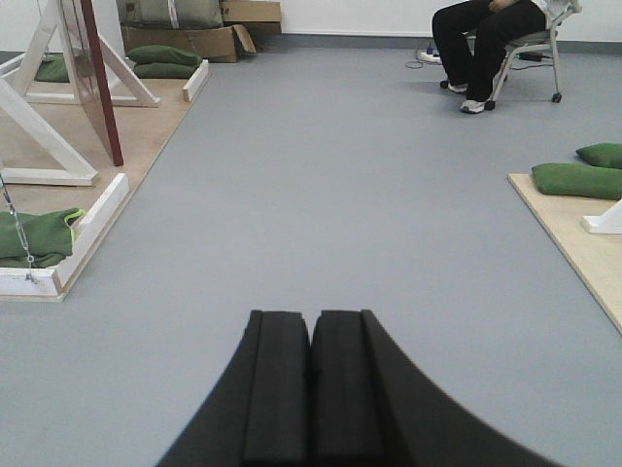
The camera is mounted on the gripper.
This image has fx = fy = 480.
how much deeper in the frame is the spot at column 489, row 94 than the spot at column 331, row 150
Report lengths in feet.
Answer: The camera's distance to the spot at column 489, row 94 is greater than its distance to the spot at column 331, row 150 by 1.6 feet.
how much deeper in the frame is the spot at column 354, row 92 than the spot at column 542, row 420
Report lengths in feet.
Answer: The camera's distance to the spot at column 354, row 92 is greater than its distance to the spot at column 542, row 420 by 6.7 feet.
The spot at column 610, row 251 is less than 3.2 feet from camera, true? Write 1 for yes and 0 for no.
Answer: 0
Quick sanity check: the spot at column 562, row 287 more than 3 feet out from the camera? Write 1 for yes and 0 for no.
Answer: 1
I need the actual distance from the spot at column 331, row 150 to the spot at column 610, row 251, not the on-screen one. Report lengths in feet.
Answer: The actual distance between the spot at column 331, row 150 and the spot at column 610, row 251 is close to 4.1 feet.
distance from camera to the spot at column 572, row 284 (feet)?
Answer: The z-distance from the camera to the spot at column 572, row 284 is 5.0 feet.
